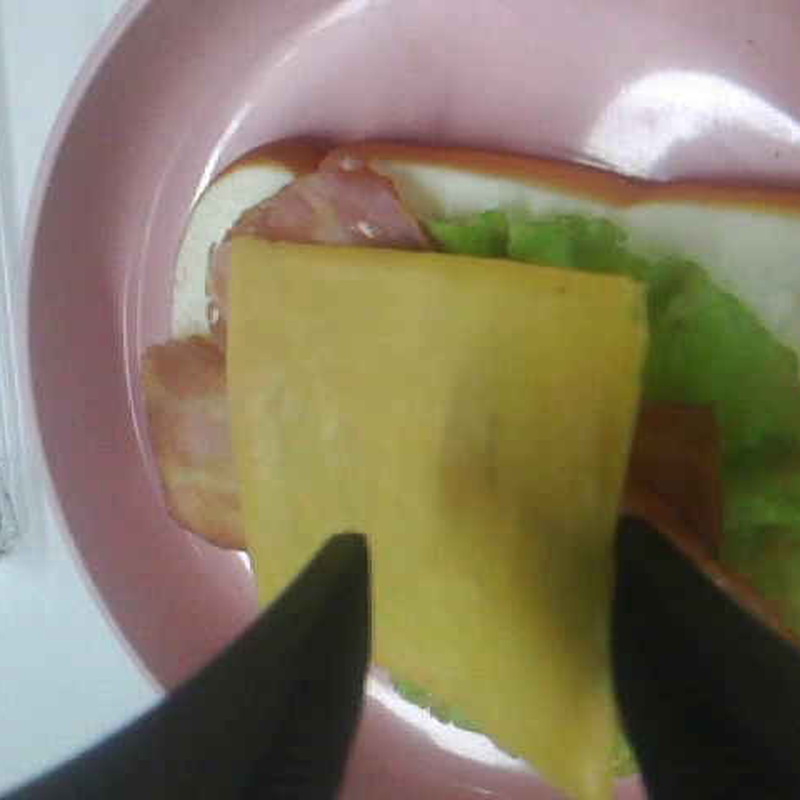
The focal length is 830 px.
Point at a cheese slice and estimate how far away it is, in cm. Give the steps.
Position in the image: (432, 404)
Endpoints: (410, 681), (442, 255)
Span in pixels = sqrt((442 - 410)^2 + (681 - 255)^2) = 427 px
Physical span ≈ 7.4 cm
Depth = focal length * physical span / span in pixels = 830 * 7.4 / 427 = 14.4 cm
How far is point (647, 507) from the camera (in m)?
0.140
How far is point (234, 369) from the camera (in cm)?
16.2
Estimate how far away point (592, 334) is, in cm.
11.9
